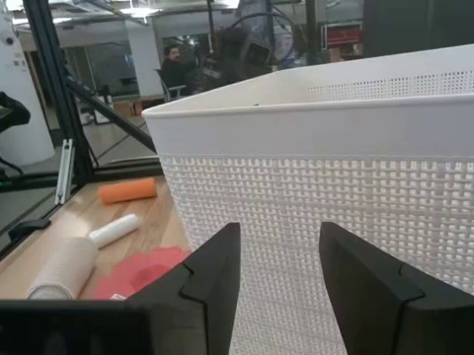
If I wanted my jaws lined up with the white tube at [120, 227], how far would I slide sideways? -> Left 212 mm
Is moving up or moving down in the wrist cam view what aims the gripper at the beige gauze roll at [65, 272]? -> Down
How far into the scene is the beige gauze roll at [65, 272], counting from the camera? -> About 364 mm
The white tube at [120, 227]: still ahead of the fingertips after they advance 200 mm in the direction they face? Reply YES or NO. -> YES
what's the side-to-side gap from the fingers to the beige gauze roll at [65, 272] -> Left 223 mm
